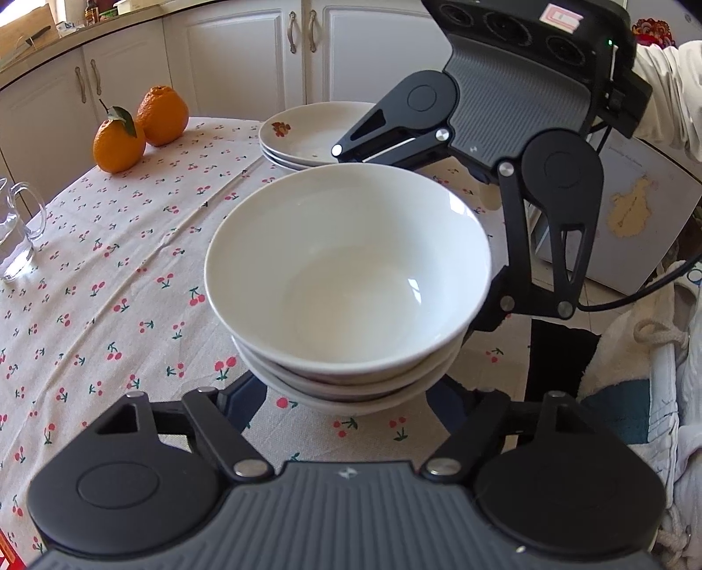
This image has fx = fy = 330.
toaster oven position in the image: not in view
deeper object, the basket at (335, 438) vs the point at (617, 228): not in frame
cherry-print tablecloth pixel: (109, 280)
